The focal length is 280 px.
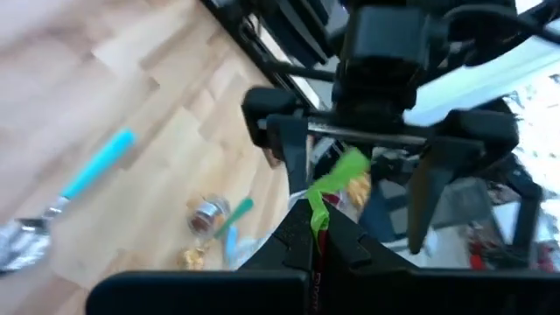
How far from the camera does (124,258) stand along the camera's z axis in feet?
1.02

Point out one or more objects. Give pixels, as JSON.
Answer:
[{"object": "bag", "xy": [350, 175]}]

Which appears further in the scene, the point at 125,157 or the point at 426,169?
the point at 125,157

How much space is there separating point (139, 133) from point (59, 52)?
5.04 inches

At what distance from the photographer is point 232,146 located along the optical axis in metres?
0.52

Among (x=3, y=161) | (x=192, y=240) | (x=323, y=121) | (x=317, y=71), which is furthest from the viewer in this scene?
(x=317, y=71)

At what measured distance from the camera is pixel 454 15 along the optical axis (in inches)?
7.86

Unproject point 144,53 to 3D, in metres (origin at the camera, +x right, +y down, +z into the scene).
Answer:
(-0.214, -0.166, 0.438)

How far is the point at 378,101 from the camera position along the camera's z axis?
8.05 inches

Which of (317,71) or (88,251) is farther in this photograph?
(317,71)

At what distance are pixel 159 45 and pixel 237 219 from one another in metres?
0.32

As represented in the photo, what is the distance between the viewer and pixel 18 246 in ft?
0.82

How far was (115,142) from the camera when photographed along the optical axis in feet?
1.15

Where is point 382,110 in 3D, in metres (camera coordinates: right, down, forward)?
(0.072, -0.036, 0.203)

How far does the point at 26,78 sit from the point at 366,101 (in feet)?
1.16

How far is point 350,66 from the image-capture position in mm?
180

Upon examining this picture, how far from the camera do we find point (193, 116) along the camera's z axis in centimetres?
46.9

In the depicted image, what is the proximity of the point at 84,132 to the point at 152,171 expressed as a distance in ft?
0.29
